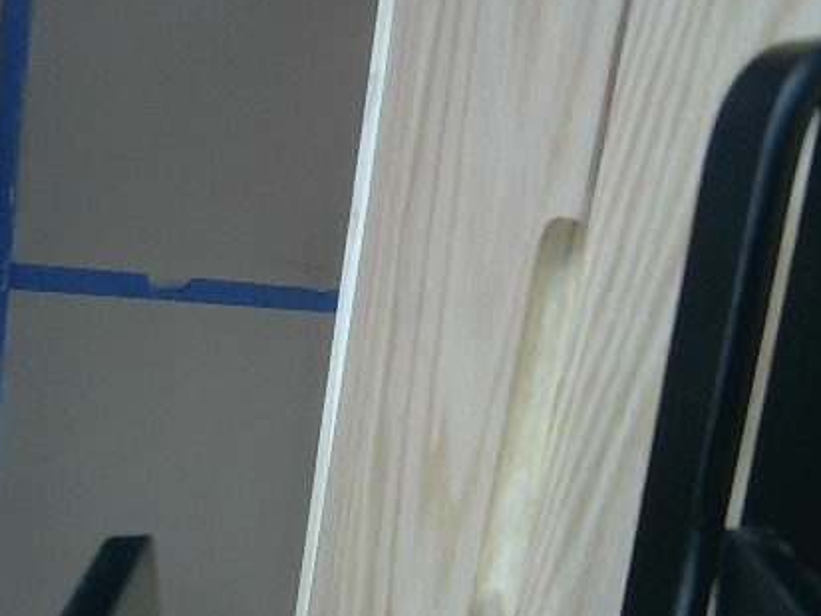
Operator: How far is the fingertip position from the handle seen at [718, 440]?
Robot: 5.2 cm
